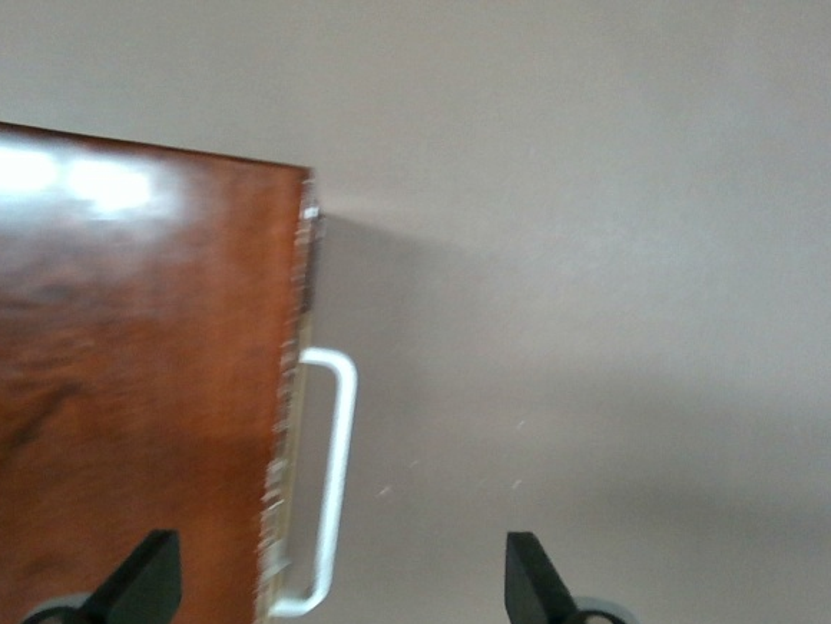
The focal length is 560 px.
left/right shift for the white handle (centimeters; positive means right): -7
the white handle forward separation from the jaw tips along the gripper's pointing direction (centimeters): 33
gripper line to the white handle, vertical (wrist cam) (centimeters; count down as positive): +21
